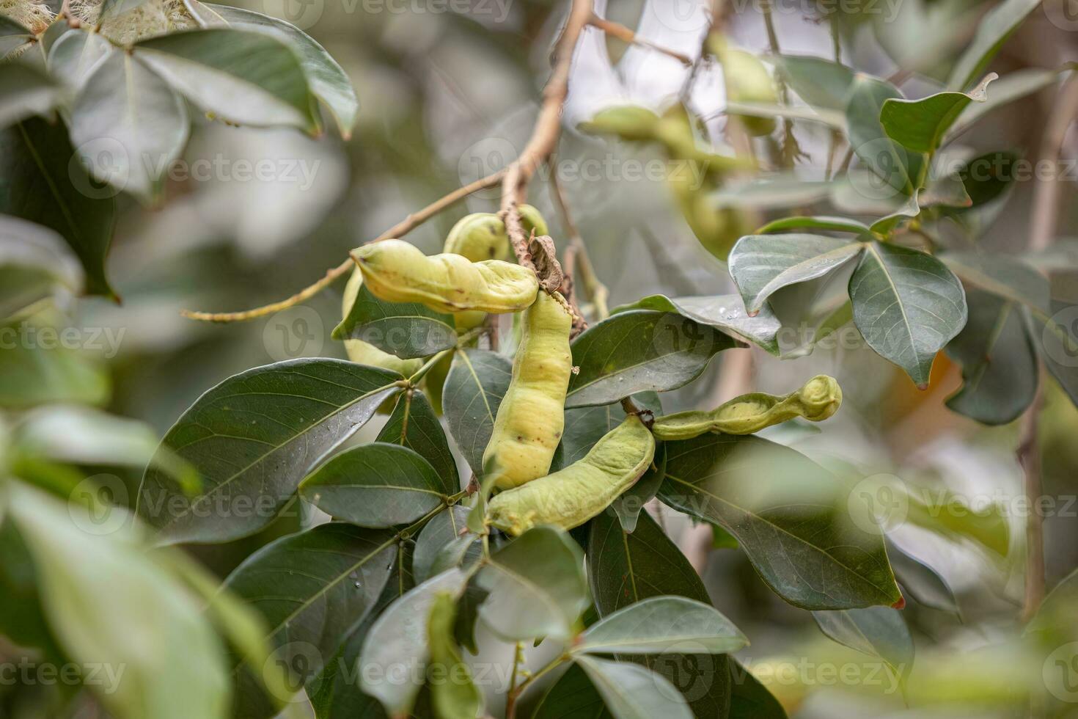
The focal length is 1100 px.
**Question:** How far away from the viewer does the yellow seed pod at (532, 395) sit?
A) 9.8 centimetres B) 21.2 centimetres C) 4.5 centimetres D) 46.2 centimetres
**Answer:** D

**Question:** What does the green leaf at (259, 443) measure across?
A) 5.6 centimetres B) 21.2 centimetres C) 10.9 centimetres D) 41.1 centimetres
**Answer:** A

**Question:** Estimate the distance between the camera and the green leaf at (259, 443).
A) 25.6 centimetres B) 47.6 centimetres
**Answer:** B

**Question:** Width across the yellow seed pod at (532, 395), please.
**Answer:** 2.4 centimetres

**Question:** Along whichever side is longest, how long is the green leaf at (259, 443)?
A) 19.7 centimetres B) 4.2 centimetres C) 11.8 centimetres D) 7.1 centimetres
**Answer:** C

